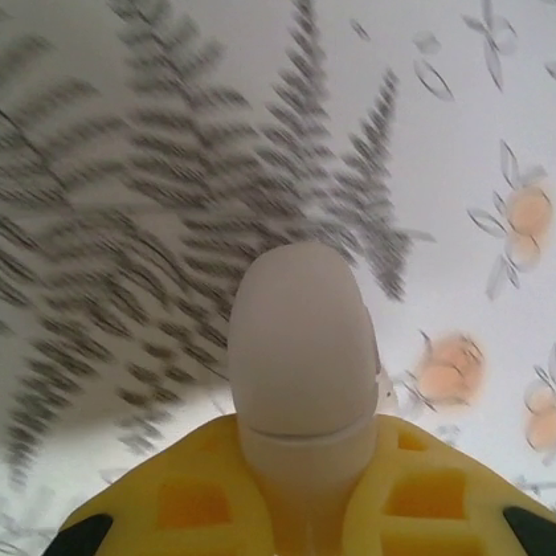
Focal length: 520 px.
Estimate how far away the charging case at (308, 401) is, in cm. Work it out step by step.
Real size ≈ 2.0 cm
Opposite edges: (236, 410), (376, 393)
Size in pixels = √((376 − 236)² + (410 − 393)²) = 141 px
Depth = focal length × real size / size in pixels = 520 × 2.0 / 141 = 7.4 cm
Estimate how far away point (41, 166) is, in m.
0.091
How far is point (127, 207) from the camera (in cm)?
9.7
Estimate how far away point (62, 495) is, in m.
0.101
